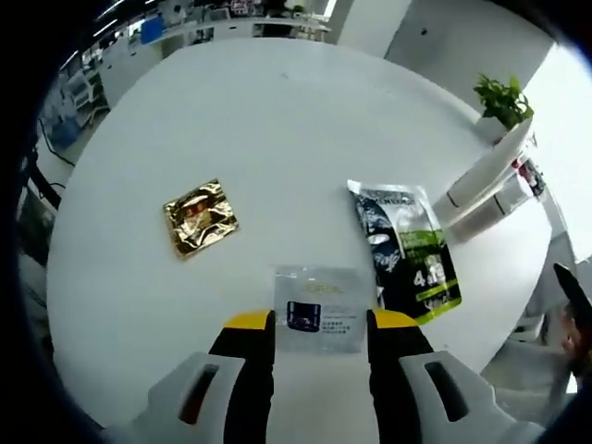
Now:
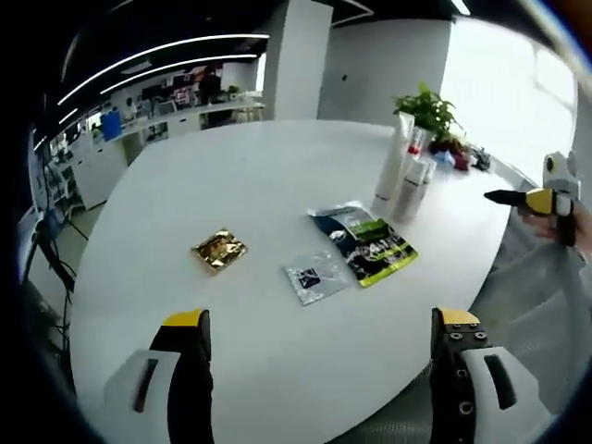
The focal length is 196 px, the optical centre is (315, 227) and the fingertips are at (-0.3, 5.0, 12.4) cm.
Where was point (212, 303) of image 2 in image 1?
[167, 305]
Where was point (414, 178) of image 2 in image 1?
[504, 204]
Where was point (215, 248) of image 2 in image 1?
[194, 212]
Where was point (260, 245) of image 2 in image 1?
[258, 223]
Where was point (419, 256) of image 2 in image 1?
[462, 303]
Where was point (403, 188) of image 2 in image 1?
[486, 206]
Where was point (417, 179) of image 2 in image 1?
[507, 207]
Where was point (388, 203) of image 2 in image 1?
[456, 209]
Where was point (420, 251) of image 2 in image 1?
[465, 295]
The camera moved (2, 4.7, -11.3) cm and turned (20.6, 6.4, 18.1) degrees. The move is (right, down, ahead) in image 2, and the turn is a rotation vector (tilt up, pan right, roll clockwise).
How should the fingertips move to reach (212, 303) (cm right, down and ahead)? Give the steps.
Match in image 1: (167, 305)
Lens distortion: too large to triangulate
Depth by eye ≈ 18.2 cm
Right of the camera ≈ -11.3 cm
Down from the camera ≈ 8.3 cm
From the fingertips = (right, down, depth) − fingertips = (-11.3, 8.3, 18.2) − (-0.3, 5.0, 12.4) = (-11.0, 3.3, 5.8) cm
Between the fingers? no
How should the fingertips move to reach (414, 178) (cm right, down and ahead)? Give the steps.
Match in image 1: (504, 204)
Lens distortion: too large to triangulate
Depth by eye ≈ 28.1 cm
Right of the camera ≈ 16.0 cm
Down from the camera ≈ -7.9 cm
From the fingertips = (right, down, depth) − fingertips = (16.0, -7.9, 28.1) − (-0.3, 5.0, 12.4) = (16.3, -12.9, 15.7) cm
Between the fingers? no
